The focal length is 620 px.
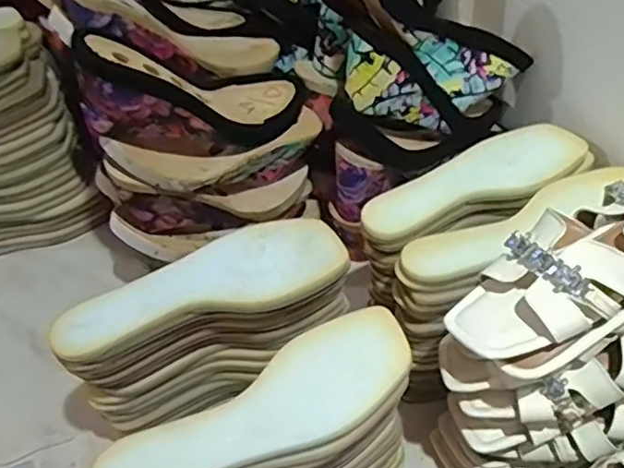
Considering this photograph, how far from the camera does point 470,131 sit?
2.275ft

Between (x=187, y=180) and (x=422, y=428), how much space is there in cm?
35.3

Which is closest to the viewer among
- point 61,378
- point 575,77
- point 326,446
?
point 326,446

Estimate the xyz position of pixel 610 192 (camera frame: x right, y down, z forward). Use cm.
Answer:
(23.6, -3.3, 48.1)

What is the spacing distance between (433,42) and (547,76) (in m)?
0.137

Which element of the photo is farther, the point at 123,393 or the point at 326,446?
the point at 123,393

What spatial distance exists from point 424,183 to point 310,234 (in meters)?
0.137

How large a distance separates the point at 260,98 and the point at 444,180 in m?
0.217

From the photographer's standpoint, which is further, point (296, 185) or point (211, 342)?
point (296, 185)

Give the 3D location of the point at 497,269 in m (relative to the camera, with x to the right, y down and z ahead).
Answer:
(0.145, 0.027, 0.476)

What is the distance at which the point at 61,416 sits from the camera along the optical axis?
0.660 m

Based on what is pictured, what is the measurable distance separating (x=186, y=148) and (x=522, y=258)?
1.171 ft

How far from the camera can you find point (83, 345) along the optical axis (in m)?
0.485

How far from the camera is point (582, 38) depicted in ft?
1.947

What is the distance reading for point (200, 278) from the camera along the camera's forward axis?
20.33 inches

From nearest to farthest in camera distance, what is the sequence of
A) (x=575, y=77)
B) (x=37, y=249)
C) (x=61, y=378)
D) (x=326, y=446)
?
(x=326, y=446), (x=575, y=77), (x=61, y=378), (x=37, y=249)

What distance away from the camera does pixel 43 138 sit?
0.741m

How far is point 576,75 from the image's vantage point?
61.8 centimetres

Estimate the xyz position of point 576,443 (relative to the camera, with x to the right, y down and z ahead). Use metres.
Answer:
(0.231, 0.182, 0.518)

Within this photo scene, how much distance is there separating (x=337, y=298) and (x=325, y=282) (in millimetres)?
60

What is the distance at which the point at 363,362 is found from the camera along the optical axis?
44.9 centimetres

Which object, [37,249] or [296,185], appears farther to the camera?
[37,249]

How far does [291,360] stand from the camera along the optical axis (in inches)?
18.20
